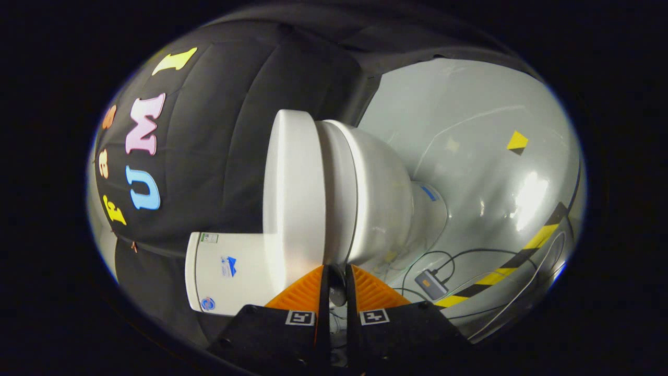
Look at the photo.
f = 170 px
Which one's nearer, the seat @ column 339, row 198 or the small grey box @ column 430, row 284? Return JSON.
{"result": "seat"}
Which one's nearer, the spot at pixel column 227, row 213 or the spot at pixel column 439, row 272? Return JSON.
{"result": "spot at pixel column 439, row 272"}
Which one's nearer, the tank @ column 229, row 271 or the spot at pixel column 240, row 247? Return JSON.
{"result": "tank @ column 229, row 271"}
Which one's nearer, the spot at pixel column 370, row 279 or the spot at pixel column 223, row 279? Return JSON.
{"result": "spot at pixel column 370, row 279"}
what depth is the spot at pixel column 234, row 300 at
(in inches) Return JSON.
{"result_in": 11.3}
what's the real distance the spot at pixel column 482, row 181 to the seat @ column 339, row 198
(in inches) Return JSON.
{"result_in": 16.7}
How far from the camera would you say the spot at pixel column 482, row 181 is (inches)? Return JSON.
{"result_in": 12.8}
